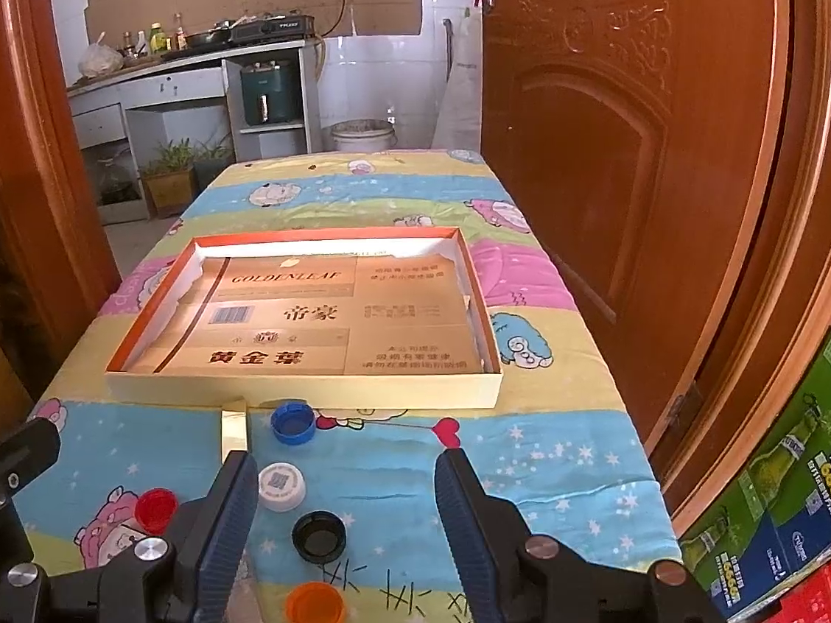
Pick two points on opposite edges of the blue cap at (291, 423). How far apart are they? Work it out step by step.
Actual span: about 3.2 cm
Edges: (270, 423), (315, 423)
Span in the image = 315 - 270 = 45 px
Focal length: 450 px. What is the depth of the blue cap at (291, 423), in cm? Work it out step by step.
Depth = focal length * actual span / span in the image = 450 * 3.2 / 45 = 32.0 cm
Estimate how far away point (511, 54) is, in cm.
86.6
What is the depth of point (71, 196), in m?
0.403
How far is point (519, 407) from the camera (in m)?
0.316
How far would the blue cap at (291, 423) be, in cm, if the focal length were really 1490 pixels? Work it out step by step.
Depth = focal length * actual span / span in the image = 1490 * 3.2 / 45 = 106.0 cm
